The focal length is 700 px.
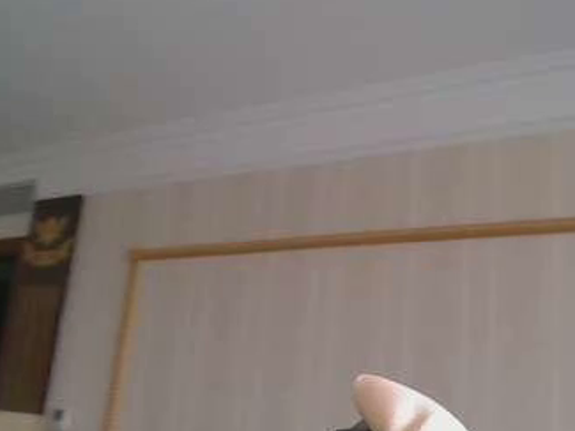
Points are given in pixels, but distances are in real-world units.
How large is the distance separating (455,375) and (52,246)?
1.918 meters

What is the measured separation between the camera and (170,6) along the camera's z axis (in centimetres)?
216.3

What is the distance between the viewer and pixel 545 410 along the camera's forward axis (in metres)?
1.838

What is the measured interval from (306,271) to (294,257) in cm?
8.1

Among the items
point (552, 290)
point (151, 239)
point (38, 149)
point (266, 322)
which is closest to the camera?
point (552, 290)

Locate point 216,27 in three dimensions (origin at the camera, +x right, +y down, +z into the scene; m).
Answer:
(-0.215, -0.579, 2.248)

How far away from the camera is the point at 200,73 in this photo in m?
2.523

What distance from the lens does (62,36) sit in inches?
94.30

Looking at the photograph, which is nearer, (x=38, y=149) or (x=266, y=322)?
(x=266, y=322)

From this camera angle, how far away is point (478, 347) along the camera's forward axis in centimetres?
200.3

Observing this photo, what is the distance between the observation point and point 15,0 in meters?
2.226

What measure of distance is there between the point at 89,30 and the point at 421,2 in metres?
1.065

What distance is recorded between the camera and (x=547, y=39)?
2.107 metres

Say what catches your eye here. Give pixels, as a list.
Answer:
- clothes [402, 415]

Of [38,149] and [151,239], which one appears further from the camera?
[38,149]

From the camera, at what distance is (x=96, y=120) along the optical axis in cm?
300.5

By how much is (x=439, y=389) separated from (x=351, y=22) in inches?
44.54

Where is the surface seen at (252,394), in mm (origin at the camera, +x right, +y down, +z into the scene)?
(-119, 615, 2351)
